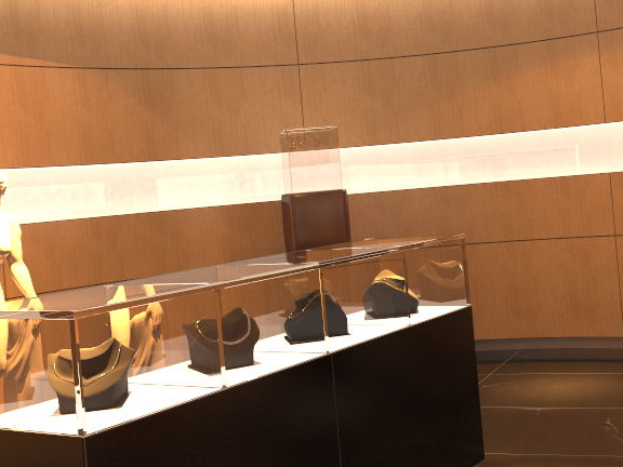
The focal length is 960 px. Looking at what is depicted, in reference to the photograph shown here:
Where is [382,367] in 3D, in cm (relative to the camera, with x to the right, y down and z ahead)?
(31, 59, 425)

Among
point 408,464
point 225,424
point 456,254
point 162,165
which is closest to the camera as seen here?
point 225,424

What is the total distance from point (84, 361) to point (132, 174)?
4.91 meters

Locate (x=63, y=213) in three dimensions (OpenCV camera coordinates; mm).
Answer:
(-1844, -157, 7393)

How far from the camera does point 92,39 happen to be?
24.8 feet

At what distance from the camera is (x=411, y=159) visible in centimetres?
825

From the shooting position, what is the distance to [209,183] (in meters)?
8.05

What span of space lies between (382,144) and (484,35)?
1.28 m

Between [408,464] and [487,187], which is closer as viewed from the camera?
[408,464]

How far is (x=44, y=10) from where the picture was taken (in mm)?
7307

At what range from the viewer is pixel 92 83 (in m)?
7.56

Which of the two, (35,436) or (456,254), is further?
(456,254)

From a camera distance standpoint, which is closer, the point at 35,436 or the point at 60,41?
the point at 35,436

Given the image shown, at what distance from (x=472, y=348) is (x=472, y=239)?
3.34 metres

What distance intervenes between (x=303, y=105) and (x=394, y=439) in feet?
14.6

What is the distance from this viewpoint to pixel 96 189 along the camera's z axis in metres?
7.57

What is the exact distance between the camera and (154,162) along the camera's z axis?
25.7 feet

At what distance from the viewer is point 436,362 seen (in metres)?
4.63

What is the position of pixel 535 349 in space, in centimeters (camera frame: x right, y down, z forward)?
(190, 99, 807)

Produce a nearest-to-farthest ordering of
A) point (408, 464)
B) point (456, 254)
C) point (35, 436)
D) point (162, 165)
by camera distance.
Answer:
point (35, 436) → point (408, 464) → point (456, 254) → point (162, 165)

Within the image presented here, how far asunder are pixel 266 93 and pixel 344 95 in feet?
2.19

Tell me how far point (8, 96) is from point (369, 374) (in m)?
4.11

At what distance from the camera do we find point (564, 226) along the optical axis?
7.86 m
